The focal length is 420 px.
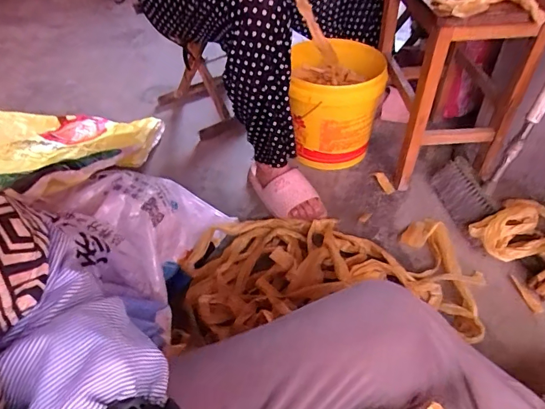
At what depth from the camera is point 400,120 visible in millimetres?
1218

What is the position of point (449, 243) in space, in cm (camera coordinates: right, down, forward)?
(36.7, 8.1, 85.9)

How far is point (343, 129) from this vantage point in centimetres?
98.7

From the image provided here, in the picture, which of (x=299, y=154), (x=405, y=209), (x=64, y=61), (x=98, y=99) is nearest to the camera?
(x=405, y=209)

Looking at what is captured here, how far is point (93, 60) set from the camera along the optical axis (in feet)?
5.050

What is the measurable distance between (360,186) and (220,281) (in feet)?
1.430

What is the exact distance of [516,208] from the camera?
0.842 m

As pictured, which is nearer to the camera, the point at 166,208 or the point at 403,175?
the point at 166,208

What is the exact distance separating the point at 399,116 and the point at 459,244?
48.0 cm

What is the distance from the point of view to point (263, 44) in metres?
0.728

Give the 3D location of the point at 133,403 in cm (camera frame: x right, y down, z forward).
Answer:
(-7.8, 11.1, 23.7)

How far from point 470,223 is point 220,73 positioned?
0.799 metres

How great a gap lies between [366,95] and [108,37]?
125.9 centimetres

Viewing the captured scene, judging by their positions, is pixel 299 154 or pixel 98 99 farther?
pixel 98 99

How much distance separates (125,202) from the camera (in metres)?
0.695

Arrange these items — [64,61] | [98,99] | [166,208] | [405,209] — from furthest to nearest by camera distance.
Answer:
[64,61] → [98,99] → [405,209] → [166,208]

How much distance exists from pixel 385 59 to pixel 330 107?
0.633ft

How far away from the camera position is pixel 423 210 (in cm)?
95.8

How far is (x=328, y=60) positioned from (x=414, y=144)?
0.320m

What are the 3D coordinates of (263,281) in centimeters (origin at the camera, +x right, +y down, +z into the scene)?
(-1.8, 14.6, 79.8)

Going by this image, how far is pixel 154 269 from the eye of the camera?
656mm

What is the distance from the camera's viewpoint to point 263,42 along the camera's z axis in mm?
724

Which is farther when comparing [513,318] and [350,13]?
[350,13]
